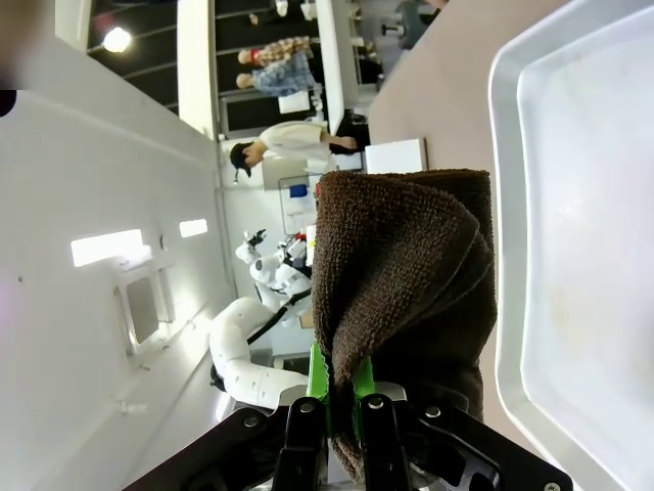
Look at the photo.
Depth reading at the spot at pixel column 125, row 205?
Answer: Roughly 277.2 cm.
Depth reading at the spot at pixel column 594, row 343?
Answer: Roughly 23.5 cm.
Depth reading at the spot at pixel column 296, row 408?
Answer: Roughly 10.3 cm.
